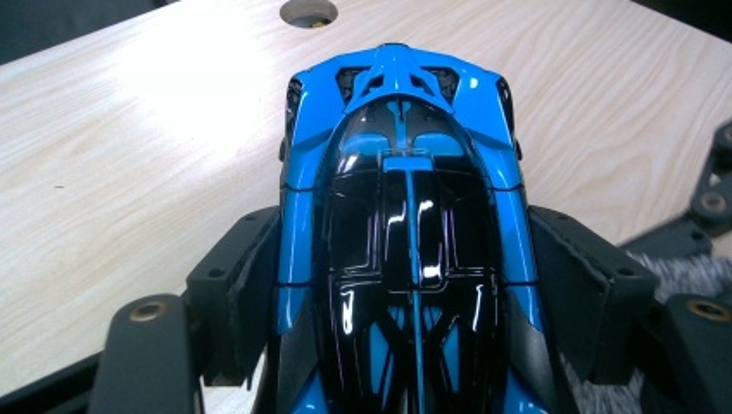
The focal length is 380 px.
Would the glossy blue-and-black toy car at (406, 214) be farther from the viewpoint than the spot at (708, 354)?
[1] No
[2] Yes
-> [2]
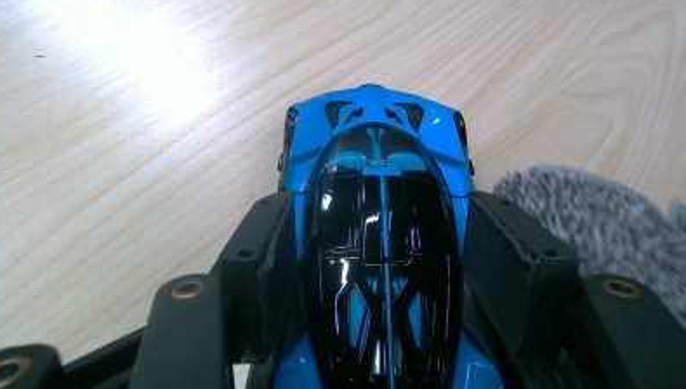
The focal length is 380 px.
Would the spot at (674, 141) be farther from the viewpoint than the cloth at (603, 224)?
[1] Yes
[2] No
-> [1]
